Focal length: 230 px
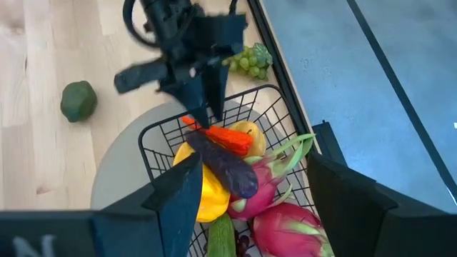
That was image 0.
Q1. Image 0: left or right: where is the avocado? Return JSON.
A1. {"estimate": "left"}

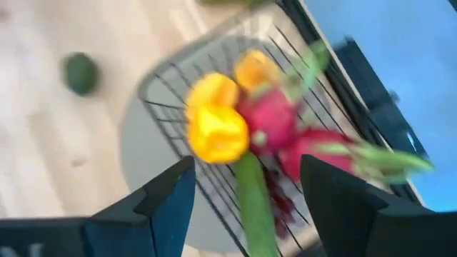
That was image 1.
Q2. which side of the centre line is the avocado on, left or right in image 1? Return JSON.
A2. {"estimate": "left"}

